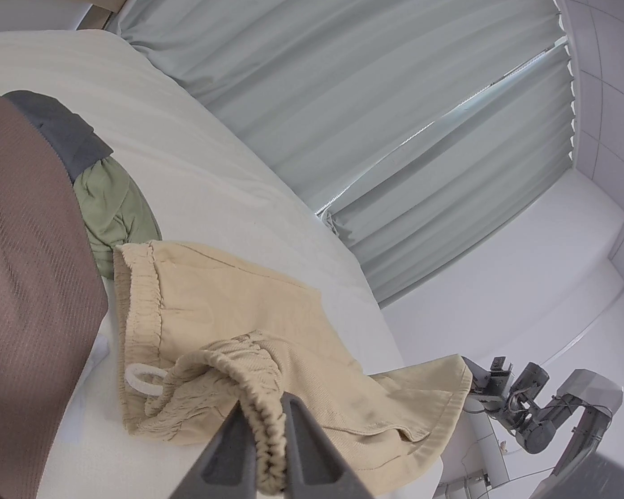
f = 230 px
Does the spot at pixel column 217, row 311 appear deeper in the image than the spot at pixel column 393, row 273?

No.

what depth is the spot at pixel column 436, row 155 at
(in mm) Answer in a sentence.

It's about 1337 mm away.

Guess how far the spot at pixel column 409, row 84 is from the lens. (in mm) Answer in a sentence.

Its depth is about 1049 mm.

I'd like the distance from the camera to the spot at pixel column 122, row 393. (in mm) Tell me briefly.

Roughly 114 mm from the viewpoint.

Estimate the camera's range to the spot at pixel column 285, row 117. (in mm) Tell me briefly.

Somewhere near 1047 mm.

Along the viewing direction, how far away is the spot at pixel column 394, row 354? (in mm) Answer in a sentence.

It's about 1032 mm away.

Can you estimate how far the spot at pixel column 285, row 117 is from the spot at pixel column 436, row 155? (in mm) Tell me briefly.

About 928 mm, straight-line.

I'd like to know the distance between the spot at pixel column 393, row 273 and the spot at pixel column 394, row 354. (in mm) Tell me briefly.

approx 1070 mm

